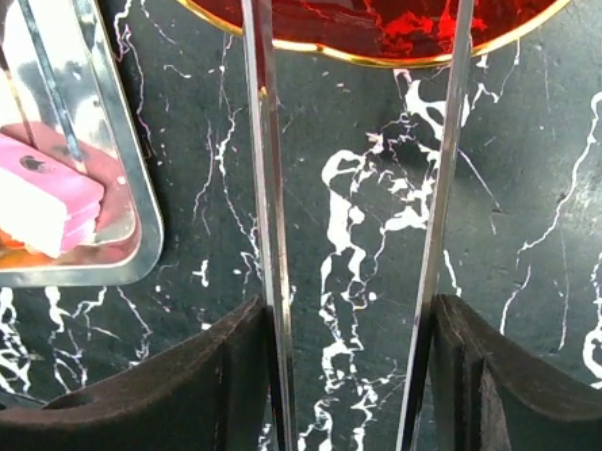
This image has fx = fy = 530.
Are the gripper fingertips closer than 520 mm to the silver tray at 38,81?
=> Yes
